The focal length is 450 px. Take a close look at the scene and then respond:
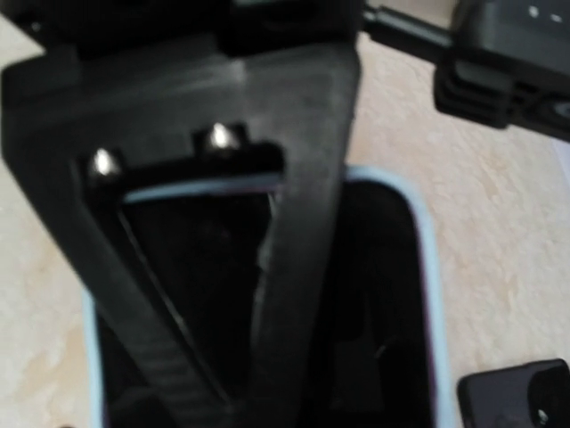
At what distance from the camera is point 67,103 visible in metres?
0.07

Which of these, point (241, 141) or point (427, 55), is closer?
point (241, 141)

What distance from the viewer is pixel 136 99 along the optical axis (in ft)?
0.23

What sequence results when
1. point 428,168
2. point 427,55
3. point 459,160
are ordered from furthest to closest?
point 459,160
point 428,168
point 427,55

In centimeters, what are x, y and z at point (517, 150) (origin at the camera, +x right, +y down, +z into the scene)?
(29.3, -7.9, 52.2)

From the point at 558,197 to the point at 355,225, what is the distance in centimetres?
55.0

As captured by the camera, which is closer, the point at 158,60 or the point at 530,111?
the point at 158,60

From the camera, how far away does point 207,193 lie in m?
0.09

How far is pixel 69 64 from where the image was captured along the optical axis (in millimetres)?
73

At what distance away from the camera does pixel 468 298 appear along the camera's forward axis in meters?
0.36

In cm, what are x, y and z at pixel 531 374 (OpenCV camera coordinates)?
(21.3, 13.6, 34.4)

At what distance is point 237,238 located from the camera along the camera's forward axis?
0.09m

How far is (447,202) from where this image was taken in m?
0.41

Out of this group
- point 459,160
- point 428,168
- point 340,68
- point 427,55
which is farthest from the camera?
point 459,160

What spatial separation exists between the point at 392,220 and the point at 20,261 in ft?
0.70

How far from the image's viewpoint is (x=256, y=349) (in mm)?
78

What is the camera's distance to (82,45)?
0.242 ft

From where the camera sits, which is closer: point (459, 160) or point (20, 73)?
point (20, 73)

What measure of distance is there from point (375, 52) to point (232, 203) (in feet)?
1.42

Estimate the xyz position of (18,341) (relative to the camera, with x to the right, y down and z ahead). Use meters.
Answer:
(-0.134, 0.065, 0.208)

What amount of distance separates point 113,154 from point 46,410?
0.19 meters

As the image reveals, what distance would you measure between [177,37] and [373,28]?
47mm

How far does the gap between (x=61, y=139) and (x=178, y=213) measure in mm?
28
